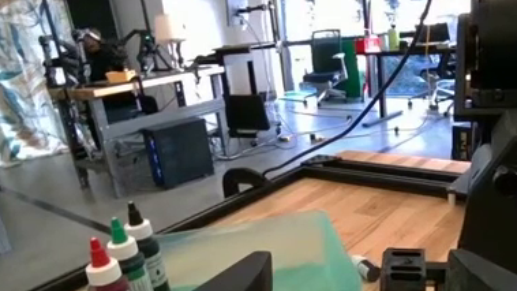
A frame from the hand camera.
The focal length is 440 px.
How far apart sideways are the gripper tips and the tray located at (291, 286), and in what direction?
a. 47 mm to the left b. 47 mm to the right
a
What forward advance puts the fingertips level with the tray located at (291, 286)?
a. 528 mm b. 351 mm
b
Give the up/down error between the gripper's forward axis and the tray located at (291, 286), measured in the wrist camera view.
a. 219 mm up b. 219 mm down
b
